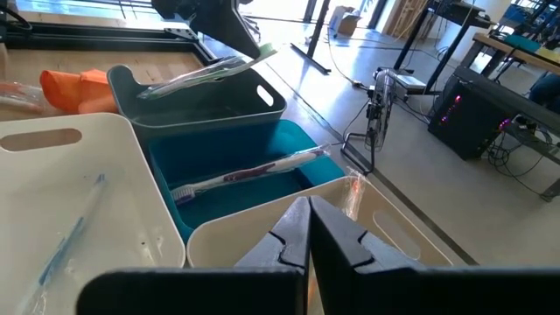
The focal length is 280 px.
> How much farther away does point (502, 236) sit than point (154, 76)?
4.2 ft
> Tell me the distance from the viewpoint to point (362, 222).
1.0 ft
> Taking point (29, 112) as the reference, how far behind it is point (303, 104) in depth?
6.8 ft
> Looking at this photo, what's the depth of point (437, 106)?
8.8 ft
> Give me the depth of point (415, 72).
11.3 ft
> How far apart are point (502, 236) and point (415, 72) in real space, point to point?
7.4 ft
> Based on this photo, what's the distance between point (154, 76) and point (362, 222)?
1.4 ft
